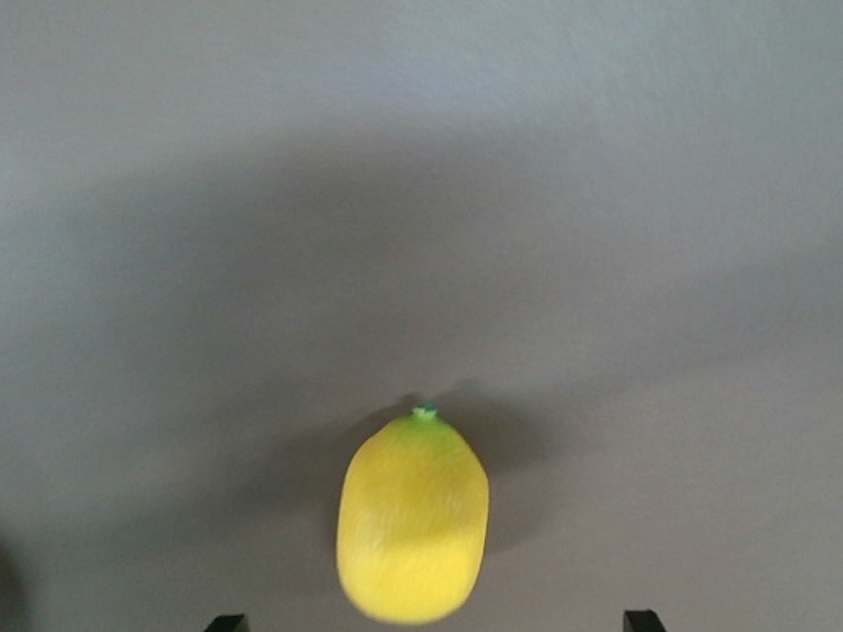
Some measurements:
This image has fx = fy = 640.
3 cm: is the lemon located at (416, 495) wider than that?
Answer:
yep
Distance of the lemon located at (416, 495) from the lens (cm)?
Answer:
In camera coordinates, the lemon located at (416, 495) has a depth of 23.7 cm.
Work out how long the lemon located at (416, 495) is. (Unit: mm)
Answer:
Tip to tip, the lemon located at (416, 495) measures about 88 mm.
